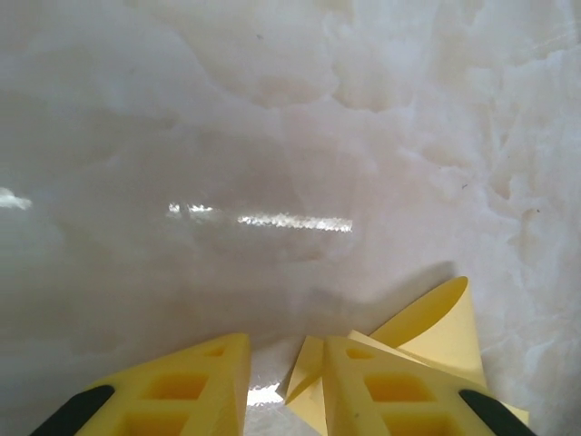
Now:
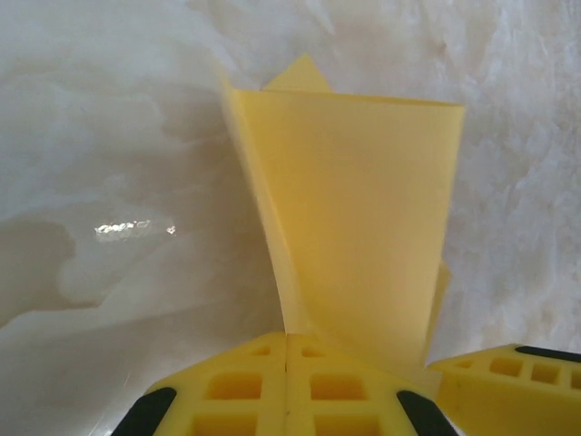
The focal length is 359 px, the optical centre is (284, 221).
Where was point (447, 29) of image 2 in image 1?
out of view
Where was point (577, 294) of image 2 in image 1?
out of view
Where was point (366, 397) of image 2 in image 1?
on the gripper
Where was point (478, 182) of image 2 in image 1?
out of view
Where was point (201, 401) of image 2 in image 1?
on the gripper
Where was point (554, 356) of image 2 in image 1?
moved
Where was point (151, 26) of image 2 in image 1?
[485, 264]
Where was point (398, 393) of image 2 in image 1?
on the gripper
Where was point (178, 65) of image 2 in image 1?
[491, 291]
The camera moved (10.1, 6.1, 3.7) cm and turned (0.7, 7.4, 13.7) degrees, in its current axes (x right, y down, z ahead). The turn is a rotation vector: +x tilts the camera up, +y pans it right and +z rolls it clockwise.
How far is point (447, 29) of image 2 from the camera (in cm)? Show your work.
Same point in image 1: out of view, so can't triangulate
Estimated depth ≈ 19.8 cm
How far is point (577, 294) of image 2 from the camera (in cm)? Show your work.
Same point in image 1: out of view, so can't triangulate
Estimated depth ≈ 30.7 cm
